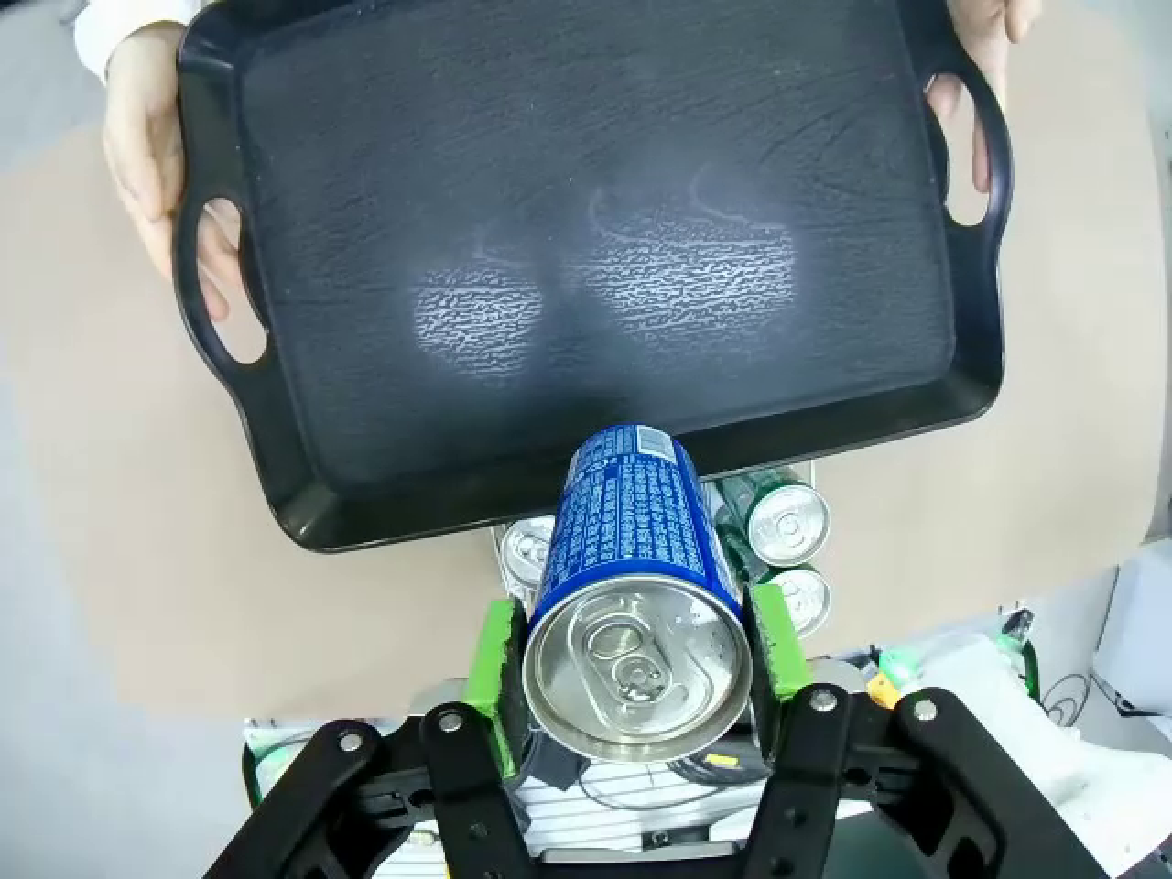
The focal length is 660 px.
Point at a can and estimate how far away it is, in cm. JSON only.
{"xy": [636, 669], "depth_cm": 12.8}
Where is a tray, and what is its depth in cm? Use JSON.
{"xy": [542, 220], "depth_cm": 30.2}
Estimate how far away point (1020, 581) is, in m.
0.56
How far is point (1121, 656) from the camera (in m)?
1.54
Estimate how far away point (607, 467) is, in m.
0.20
